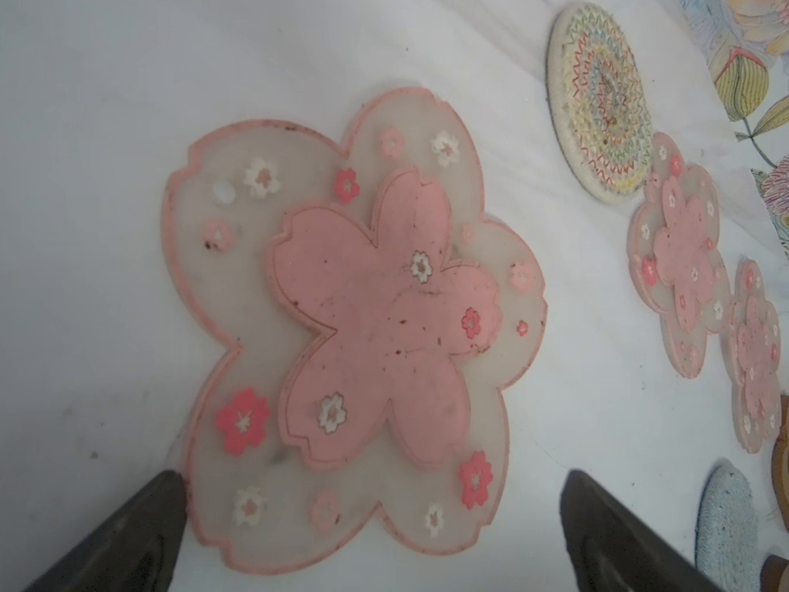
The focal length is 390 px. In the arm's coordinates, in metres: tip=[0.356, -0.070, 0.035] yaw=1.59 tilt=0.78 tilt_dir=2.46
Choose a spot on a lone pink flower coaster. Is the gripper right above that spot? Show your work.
Lone pink flower coaster: pixel (351, 321)
Spot straight below the gripper: (317, 463)
Error right in the image ≈ 0.012 m
Error up in the image ≈ 0.040 m
Image right, in the arm's axes = (cos(yaw), sin(yaw)) = (cos(1.59), sin(1.59)) = (-0.019, 1.000)
Image up, in the arm's axes = (-sin(yaw), cos(yaw)) = (-1.000, -0.019)
Move = error right * image right + error up * image up = 0.012 * (-0.019, 1.000) + 0.040 * (-1.000, -0.019) = (-0.040, 0.011) m
New position = tip + move = (0.356, -0.070) + (-0.040, 0.011) = (0.316, -0.059) m
Length of the move = sqrt((-0.040)^2 + 0.011^2) = 0.041 m
Lined up (within 0.02 m)? 0.041 >= 0.02, so no
